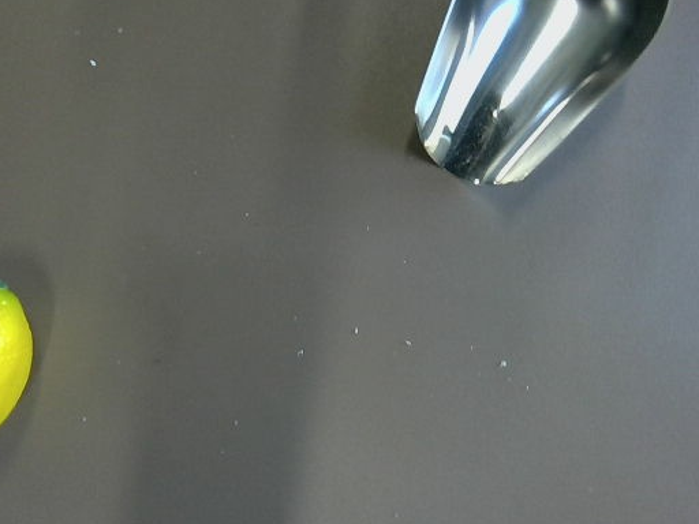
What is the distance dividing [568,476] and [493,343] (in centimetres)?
8.2

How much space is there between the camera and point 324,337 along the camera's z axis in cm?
34.4

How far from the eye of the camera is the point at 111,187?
351mm

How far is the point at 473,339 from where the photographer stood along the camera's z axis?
342 millimetres

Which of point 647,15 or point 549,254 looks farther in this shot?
point 549,254

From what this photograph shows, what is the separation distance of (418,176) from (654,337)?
0.154 metres

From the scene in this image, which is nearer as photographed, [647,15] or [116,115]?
[647,15]

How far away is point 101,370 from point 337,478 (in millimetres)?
142

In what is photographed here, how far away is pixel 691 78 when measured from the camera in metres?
0.344

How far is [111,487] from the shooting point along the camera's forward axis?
34.4cm

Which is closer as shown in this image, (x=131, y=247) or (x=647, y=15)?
(x=647, y=15)

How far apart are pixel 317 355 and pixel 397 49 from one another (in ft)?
0.571

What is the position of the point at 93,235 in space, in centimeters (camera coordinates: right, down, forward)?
(-14.2, -1.5, 35.0)

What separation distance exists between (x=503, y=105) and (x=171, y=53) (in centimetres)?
18.4

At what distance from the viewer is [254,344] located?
1.133ft

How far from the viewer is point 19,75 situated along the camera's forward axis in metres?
0.354

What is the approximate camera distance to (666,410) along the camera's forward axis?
0.338 m

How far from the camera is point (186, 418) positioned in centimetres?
34.5

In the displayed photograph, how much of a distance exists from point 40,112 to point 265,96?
0.415 ft

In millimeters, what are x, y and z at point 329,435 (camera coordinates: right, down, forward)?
(-11, 95, 342)

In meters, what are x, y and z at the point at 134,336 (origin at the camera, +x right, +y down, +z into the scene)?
(-0.118, 0.041, 0.347)
